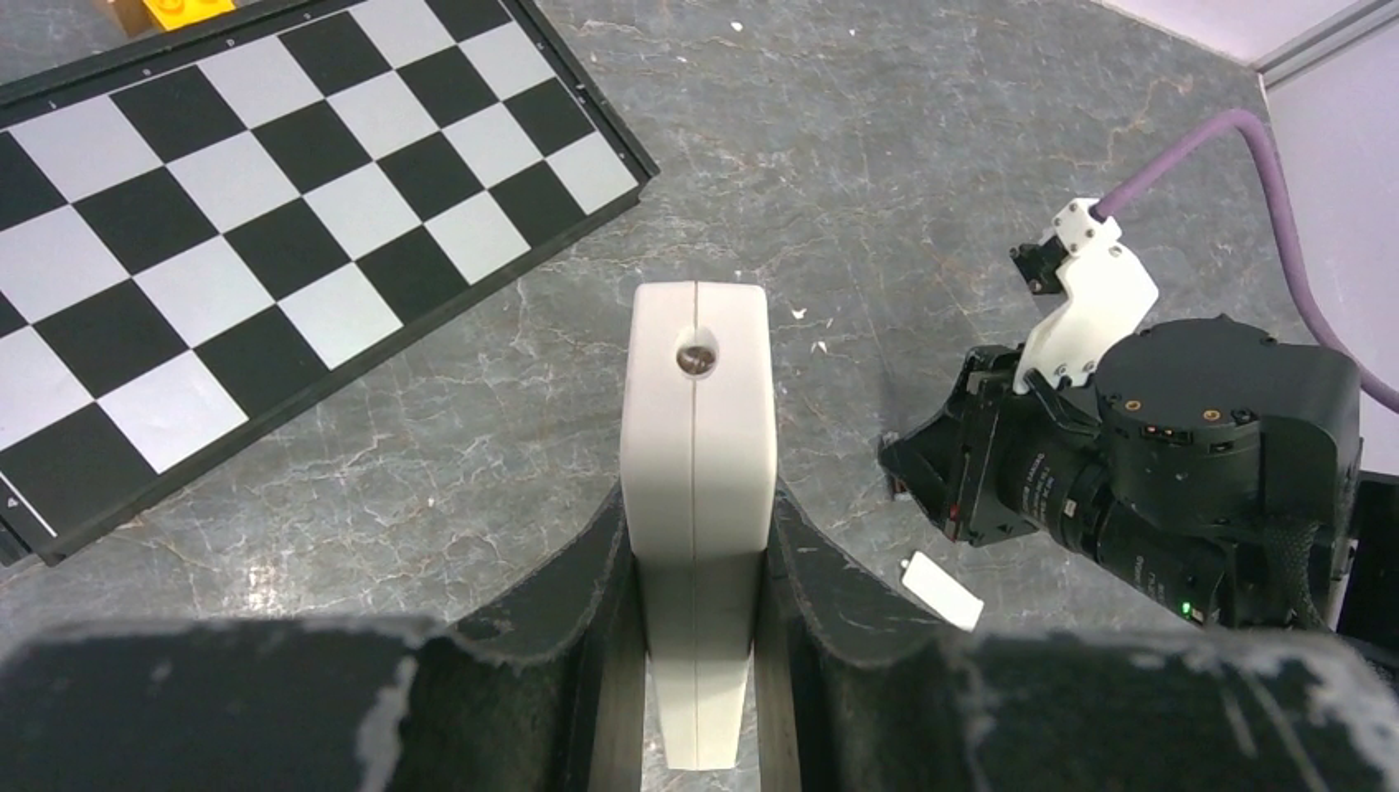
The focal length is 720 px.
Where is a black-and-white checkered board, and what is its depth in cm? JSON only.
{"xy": [264, 202], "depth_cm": 30.1}
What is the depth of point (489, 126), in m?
0.35
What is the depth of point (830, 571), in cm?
9.2
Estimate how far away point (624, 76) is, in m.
0.43
